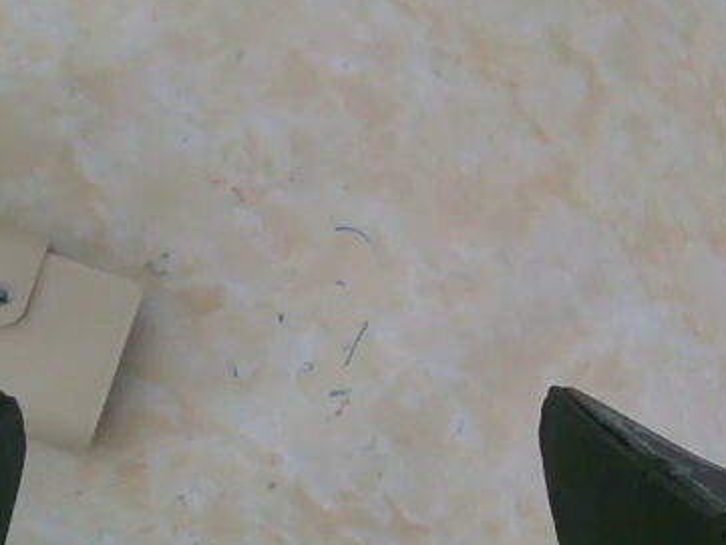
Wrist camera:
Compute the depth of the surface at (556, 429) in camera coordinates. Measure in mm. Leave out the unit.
146

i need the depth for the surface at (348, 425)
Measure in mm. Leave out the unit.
406

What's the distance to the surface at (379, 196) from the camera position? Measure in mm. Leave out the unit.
442

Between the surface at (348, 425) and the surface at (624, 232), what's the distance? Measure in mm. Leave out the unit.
204

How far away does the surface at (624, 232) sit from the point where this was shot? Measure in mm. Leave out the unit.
502

